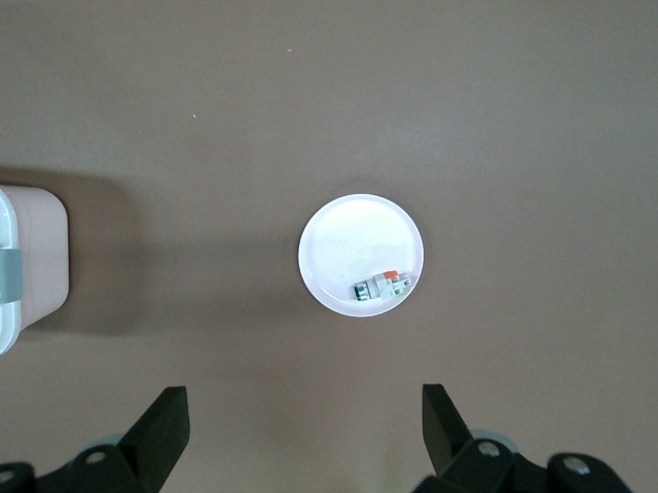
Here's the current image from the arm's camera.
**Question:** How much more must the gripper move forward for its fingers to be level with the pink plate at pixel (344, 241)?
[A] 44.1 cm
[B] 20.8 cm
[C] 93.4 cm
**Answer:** [A]

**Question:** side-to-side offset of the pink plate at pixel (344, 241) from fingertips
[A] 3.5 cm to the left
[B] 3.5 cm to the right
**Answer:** [B]

